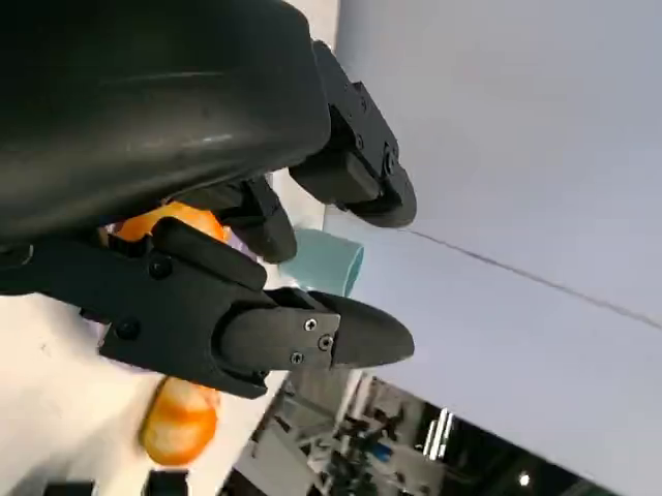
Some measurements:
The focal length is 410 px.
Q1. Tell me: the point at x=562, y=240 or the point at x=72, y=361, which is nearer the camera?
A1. The point at x=72, y=361

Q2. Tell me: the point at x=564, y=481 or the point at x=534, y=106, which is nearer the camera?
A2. The point at x=534, y=106

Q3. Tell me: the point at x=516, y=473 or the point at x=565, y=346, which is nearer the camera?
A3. The point at x=565, y=346

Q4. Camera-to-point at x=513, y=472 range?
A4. ~332.1 centimetres

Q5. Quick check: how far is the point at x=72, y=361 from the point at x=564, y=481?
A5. ~390.7 centimetres

